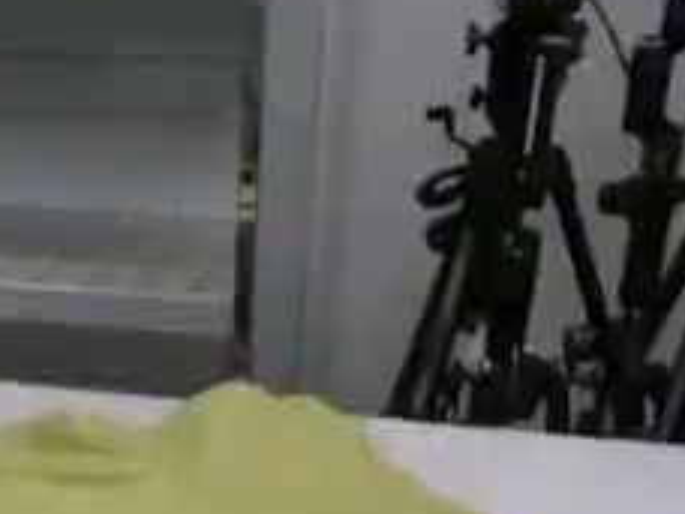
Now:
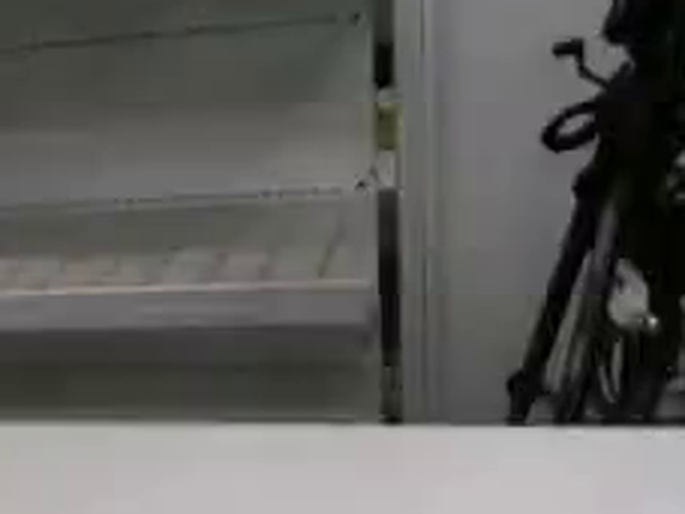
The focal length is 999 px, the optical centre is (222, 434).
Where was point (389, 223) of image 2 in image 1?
[246, 251]
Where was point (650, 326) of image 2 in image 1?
[485, 368]
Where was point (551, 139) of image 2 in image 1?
[425, 195]
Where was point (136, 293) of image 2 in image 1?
[20, 289]
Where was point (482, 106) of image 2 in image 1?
[374, 160]
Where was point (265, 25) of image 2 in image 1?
[178, 59]
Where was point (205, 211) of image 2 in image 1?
[105, 226]
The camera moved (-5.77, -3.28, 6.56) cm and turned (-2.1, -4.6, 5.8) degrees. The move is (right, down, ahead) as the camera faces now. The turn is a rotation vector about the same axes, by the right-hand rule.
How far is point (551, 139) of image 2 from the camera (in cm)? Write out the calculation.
Match in image 1: (425, 195)
Lens distortion: small
Corrected for the turn = (425, 195) rotated by (2.1, 4.6, -5.8) degrees = (484, 127)
Parallax in x = 484 - 551 = -67 px
Pixels from centre = 484 - 222 = 262 px
Depth = (focal length * move right - pixels from centre * move ahead) / parallax = (999 * (-5.77) - 262 * 6.56) / (-67) = (-5764.23 - 1718.72) / (-67) = -7482.95 / (-67) = 111.7 cm
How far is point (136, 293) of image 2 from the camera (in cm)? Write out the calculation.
Match in image 1: (20, 289)
Lens distortion: small
Corrected for the turn = (20, 289) rotated by (2.1, 4.6, -5.8) degrees = (86, 271)
Parallax in x = 86 - 136 = -50 px
Pixels from centre = 86 - 222 = -136 px
Depth = (focal length * move right - pixels from centre * move ahead) / parallax = (999 * (-5.77) - (-136) * 6.56) / (-50) = (-5764.23 - (-892.16)) / (-50) = -4872.07 / (-50) = 97.4 cm
